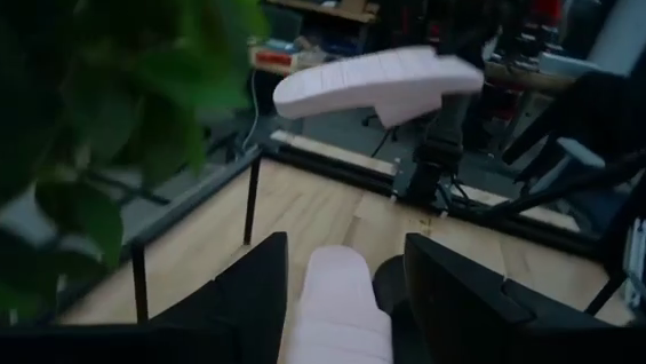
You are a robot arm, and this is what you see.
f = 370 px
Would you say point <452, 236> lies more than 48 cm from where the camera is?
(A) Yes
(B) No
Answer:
(A) Yes
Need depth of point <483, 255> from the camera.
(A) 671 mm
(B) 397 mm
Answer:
(A) 671 mm
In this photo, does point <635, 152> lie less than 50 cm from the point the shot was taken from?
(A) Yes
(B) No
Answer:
(B) No
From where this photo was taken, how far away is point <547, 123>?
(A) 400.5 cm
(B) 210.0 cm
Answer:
(B) 210.0 cm
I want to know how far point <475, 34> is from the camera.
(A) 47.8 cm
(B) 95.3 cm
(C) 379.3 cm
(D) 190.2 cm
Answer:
(A) 47.8 cm
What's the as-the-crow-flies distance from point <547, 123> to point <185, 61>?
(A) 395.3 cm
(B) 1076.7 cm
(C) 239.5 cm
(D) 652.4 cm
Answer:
(C) 239.5 cm
